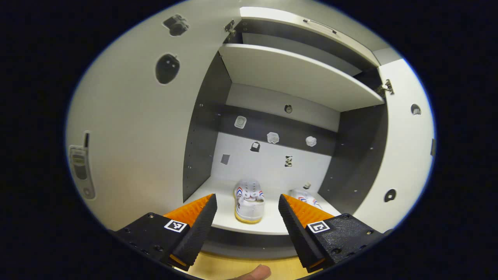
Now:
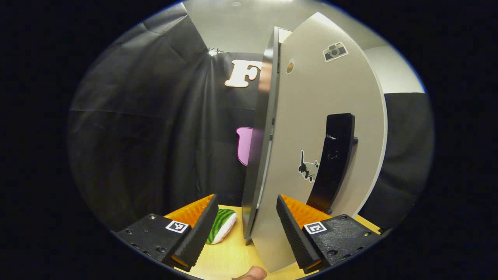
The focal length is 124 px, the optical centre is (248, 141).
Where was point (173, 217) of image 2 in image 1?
on the gripper
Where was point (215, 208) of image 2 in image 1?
on the gripper
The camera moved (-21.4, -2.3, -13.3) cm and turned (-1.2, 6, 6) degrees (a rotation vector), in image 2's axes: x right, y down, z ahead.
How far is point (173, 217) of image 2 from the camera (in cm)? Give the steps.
In image 1: it moves with the camera, so can't triangulate
Depth by eye ≈ 6.9 cm
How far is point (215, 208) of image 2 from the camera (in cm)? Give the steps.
In image 1: it moves with the camera, so can't triangulate
Depth by eye ≈ 11.5 cm
